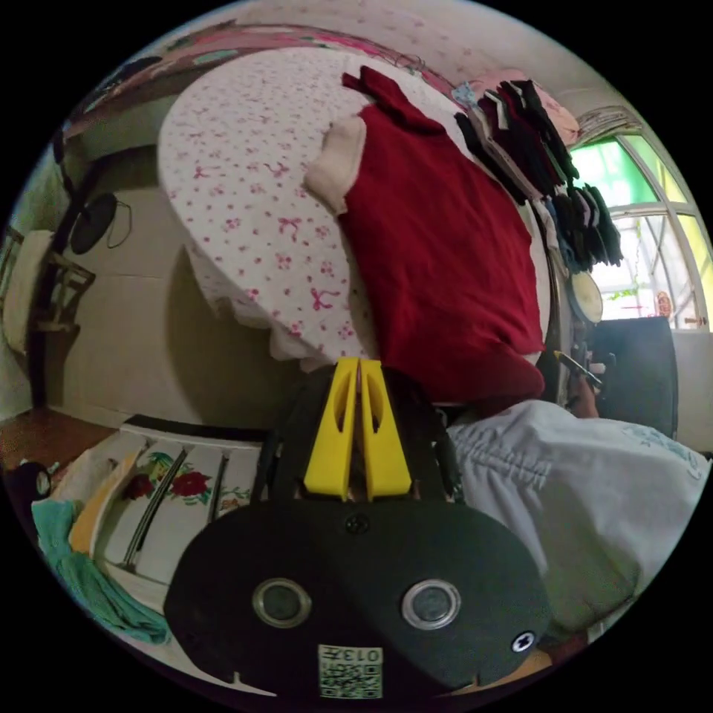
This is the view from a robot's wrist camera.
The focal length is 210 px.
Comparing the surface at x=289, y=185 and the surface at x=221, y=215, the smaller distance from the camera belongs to the surface at x=221, y=215.
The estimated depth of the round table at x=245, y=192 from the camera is 17.1 centimeters.
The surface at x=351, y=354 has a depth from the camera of 23.7 centimeters.
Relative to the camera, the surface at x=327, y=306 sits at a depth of 22.3 centimeters.
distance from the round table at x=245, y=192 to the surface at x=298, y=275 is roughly 12.6 centimeters
